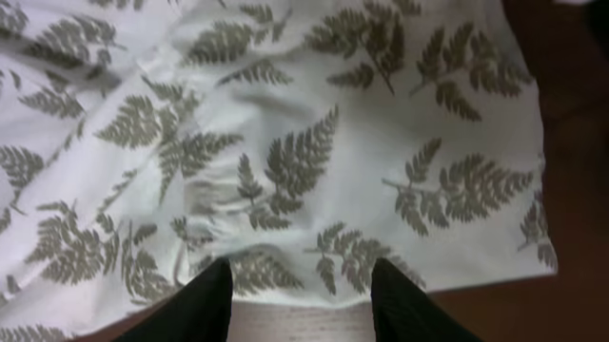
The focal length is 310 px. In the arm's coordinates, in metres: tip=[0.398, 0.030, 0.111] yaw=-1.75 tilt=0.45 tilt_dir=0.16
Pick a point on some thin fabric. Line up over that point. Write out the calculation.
Thin fabric: pixel (299, 138)
Where the gripper would land: (327, 227)
Offset right in the image: about -0.017 m
Offset up in the image: about 0.054 m
Image right, in the arm's axes = (cos(yaw), sin(yaw)) = (cos(-1.75), sin(-1.75)) = (-0.178, -0.984)
Image up, in the arm's axes = (-sin(yaw), cos(yaw)) = (0.984, -0.178)
Move = offset right * image right + offset up * image up = -0.017 * (-0.178, -0.984) + 0.054 * (0.984, -0.178) = (0.056, 0.007) m
Target = tip + move = (0.398, 0.030) + (0.056, 0.007) = (0.454, 0.037) m
Distance to move = sqrt(0.056^2 + 0.007^2) = 0.056 m
Lined up to begin with (within 0.02 m)? 0.056 >= 0.02, so no
